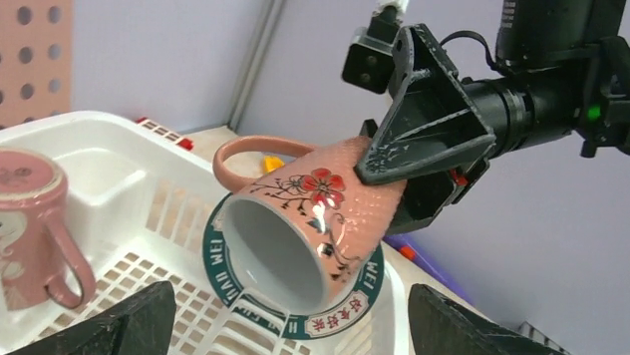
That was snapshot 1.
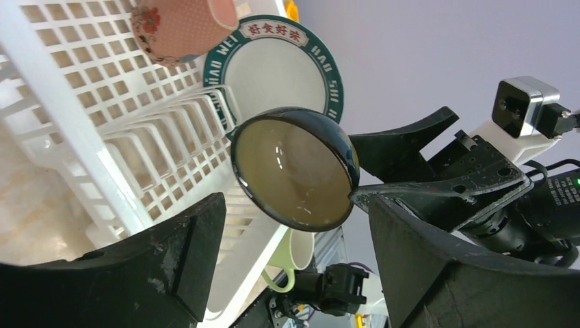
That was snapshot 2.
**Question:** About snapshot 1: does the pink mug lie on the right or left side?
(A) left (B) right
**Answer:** (A)

